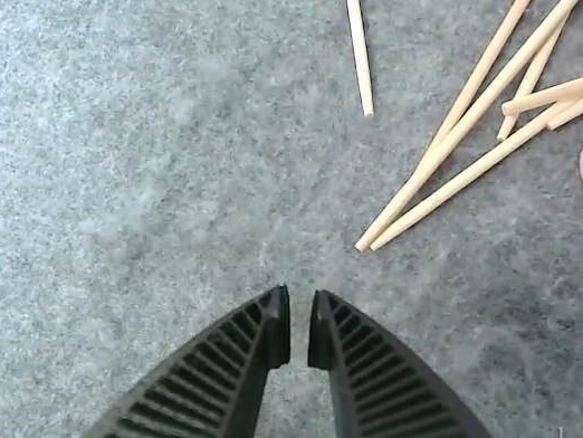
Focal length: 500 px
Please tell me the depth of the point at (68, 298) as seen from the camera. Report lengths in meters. 0.262 metres.
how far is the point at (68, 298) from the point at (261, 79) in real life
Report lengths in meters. It comes to 0.148 metres.
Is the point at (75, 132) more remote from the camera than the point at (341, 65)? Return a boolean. true
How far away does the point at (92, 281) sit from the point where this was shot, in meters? 0.261 metres or so.
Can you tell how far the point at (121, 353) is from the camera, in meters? The point at (121, 353) sits about 0.245 metres away.
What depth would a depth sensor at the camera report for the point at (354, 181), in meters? The camera is 0.232 metres from the point at (354, 181).
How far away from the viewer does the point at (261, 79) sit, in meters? 0.264 metres or so.
